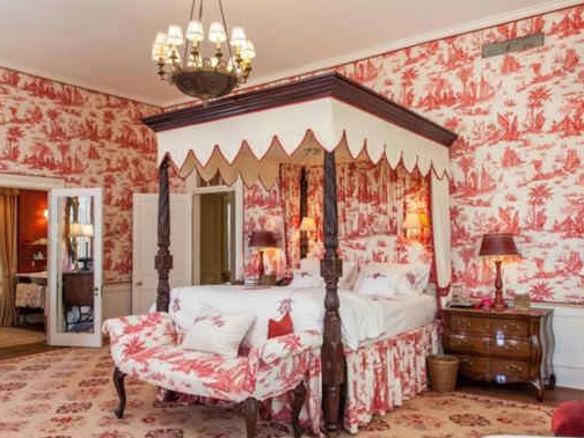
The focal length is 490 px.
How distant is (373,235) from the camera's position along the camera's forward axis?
537 centimetres

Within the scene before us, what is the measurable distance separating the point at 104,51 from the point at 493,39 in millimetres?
4156

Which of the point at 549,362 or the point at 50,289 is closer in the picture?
the point at 549,362

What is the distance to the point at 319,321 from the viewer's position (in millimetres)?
3370

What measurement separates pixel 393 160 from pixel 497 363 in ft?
6.34

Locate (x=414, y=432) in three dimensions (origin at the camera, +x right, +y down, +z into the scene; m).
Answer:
(0.83, 1.46, 3.27)

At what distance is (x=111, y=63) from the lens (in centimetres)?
603

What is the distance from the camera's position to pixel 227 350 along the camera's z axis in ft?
11.1

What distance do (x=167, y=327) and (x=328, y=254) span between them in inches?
58.6

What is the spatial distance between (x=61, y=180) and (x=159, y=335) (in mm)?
3634

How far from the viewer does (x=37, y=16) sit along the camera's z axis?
485cm

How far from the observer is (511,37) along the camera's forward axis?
4600 mm

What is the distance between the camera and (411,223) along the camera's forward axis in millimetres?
4973

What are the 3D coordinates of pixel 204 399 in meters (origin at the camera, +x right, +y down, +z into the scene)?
(-0.69, 1.44, 3.94)

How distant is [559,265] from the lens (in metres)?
4.26

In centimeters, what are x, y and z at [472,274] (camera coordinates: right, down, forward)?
(177, 54, 473)

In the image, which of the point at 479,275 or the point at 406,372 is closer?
the point at 406,372

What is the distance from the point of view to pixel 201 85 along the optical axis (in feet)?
10.7

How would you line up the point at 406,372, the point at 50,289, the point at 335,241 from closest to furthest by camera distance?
the point at 335,241, the point at 406,372, the point at 50,289

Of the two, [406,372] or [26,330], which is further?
[26,330]

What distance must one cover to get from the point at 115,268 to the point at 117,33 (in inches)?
128

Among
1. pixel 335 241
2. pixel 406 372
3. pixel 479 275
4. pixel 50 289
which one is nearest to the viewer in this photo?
pixel 335 241

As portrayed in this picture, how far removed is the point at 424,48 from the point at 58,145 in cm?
468
